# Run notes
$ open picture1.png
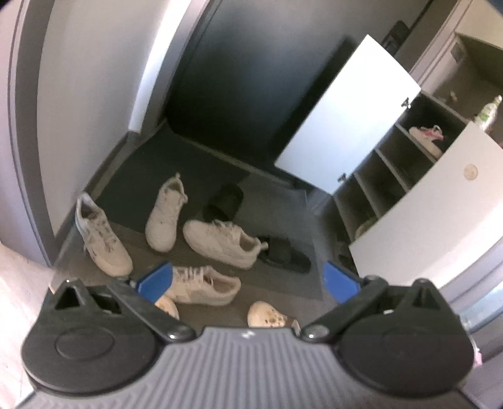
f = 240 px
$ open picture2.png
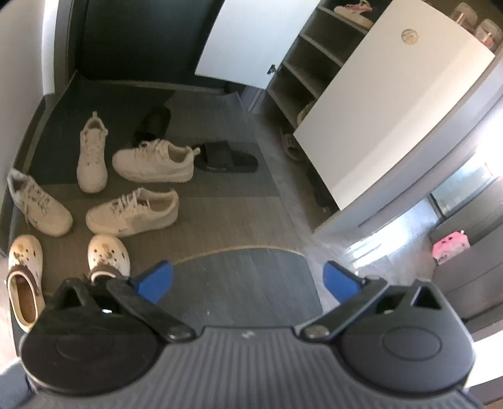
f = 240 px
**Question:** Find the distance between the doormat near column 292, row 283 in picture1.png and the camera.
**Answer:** About 91.0 centimetres.

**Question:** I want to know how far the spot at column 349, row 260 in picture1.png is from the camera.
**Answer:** That's 115.1 centimetres.

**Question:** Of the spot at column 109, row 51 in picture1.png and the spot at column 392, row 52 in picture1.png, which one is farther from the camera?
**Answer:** The spot at column 392, row 52 in picture1.png sits farther back.

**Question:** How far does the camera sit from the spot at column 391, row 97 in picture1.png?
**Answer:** Estimated at 85.5 centimetres.

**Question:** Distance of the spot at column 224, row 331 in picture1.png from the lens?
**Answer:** It's 6.2 centimetres away.

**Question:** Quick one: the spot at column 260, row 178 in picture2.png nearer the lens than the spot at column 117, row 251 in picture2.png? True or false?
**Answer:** False

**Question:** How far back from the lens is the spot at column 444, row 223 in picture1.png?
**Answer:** Its depth is about 58.8 centimetres.

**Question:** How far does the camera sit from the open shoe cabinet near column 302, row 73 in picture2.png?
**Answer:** 94.4 centimetres.

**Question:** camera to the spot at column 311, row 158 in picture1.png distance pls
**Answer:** Close to 110.4 centimetres.

